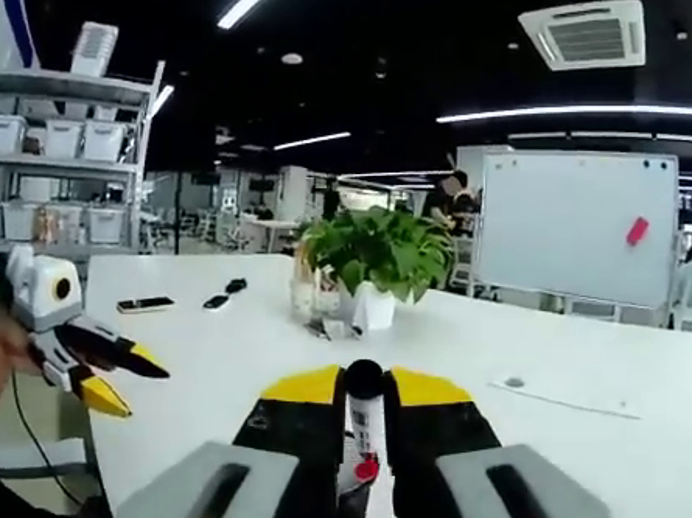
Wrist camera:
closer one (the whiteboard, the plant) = plant
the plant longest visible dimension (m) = 0.379
